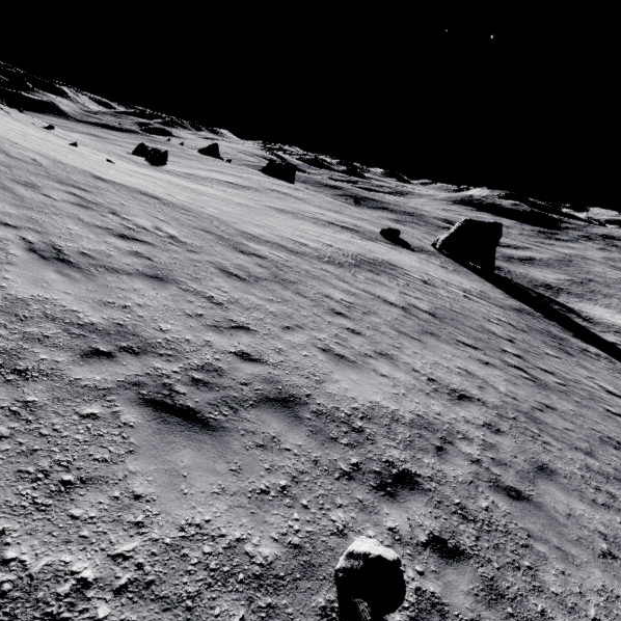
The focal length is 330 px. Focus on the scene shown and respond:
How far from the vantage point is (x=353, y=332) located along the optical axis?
9525mm

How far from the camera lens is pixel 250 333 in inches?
279

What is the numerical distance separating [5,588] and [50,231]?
691 cm

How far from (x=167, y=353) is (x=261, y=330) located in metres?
2.37

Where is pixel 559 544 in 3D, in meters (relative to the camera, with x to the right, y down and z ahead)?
(4.00, 3.76, 5.29)

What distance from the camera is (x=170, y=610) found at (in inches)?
107

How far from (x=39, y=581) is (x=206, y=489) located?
58.0 inches

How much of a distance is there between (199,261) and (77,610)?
26.4 ft

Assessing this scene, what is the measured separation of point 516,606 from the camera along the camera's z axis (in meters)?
4.09

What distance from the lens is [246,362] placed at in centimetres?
607

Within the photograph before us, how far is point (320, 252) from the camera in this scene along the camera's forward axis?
1844 centimetres

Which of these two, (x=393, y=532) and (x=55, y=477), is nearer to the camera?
(x=55, y=477)

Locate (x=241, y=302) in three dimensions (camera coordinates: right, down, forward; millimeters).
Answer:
(-1697, -194, 8226)

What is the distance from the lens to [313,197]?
6255cm

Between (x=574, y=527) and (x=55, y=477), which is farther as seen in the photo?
(x=574, y=527)

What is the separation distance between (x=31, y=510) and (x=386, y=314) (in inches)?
428

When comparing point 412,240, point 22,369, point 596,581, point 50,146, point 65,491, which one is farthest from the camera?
point 412,240

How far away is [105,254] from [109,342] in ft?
10.8

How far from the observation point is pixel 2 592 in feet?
7.87

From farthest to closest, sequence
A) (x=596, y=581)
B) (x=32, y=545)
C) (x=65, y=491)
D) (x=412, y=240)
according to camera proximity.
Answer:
1. (x=412, y=240)
2. (x=596, y=581)
3. (x=65, y=491)
4. (x=32, y=545)

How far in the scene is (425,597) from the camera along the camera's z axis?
12.3ft

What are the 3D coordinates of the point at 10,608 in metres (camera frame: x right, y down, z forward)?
(-2.09, 2.08, 2.35)
